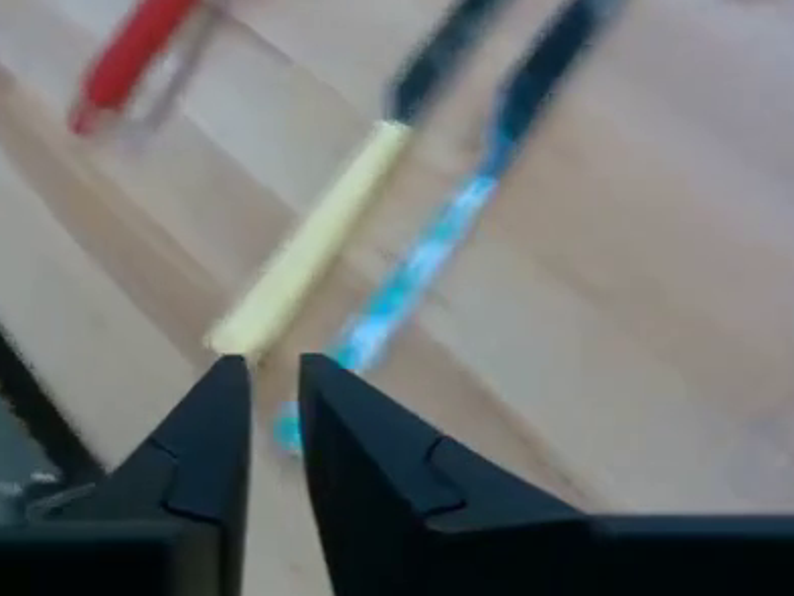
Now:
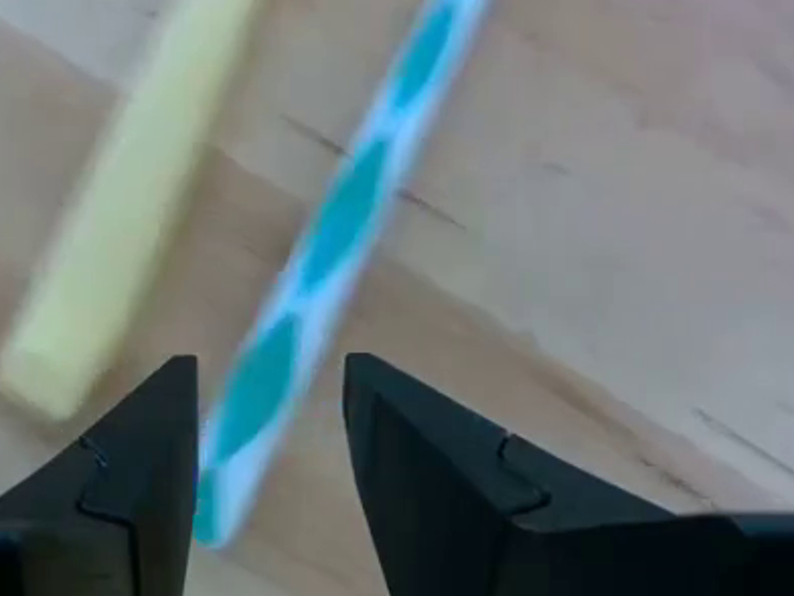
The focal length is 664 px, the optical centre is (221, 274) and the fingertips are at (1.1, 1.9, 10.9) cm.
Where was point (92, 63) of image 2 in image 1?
[292, 203]
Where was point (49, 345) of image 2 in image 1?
[237, 329]
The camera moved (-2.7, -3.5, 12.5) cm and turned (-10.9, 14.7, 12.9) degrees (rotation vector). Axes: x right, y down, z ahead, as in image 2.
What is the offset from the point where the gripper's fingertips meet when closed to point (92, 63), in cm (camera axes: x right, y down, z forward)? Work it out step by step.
Same point in image 1: (292, 203)
Lens distortion: small, but the point shifts too little to triangulate reliably
Estimated depth ≈ 13.0 cm
Right of the camera = (x - centre x) × depth / focal length = (92 - 221) × 13.0 / 664 = -2.5 cm
Down from the camera = (y - centre y) × depth / focal length = (63 - 274) × 13.0 / 664 = -4.1 cm
Offset = (right, down, depth) - fingertips = (-2.5, -4.1, 13.0) - (1.1, 1.9, 10.9) = (-3.6, -6.0, 2.1) cm
Would the fingertips close on that exact spot? no
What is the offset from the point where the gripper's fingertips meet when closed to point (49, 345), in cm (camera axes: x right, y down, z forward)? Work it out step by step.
Same point in image 1: (237, 329)
Lens distortion: small
Without the rotation = (237, 329) rotated by (10.9, -14.7, -12.9) degrees = (62, 217)
Shift in y = 217 - 345 = -128 px
Pixels from centre = 217 - 274 = -57 px
Depth = (focal length × move down - pixels from centre × move ahead) / shift = (664 × (-3.5) - (-57) × 12.5) / (-128) = (-2324 - (-712.5)) / (-128) = -1611.5 / (-128) = 12.6 cm
Right of the camera = (x - centre x) × depth / focal length = (49 - 221) × 12.6 / 664 = -3.3 cm
Down from the camera = (y - centre y) × depth / focal length = (345 - 274) × 12.6 / 664 = 1.3 cm
Offset = (right, down, depth) - fingertips = (-3.3, 1.3, 12.6) - (1.1, 1.9, 10.9) = (-4.4, -0.6, 1.7) cm
Would the fingertips close on that exact spot? no
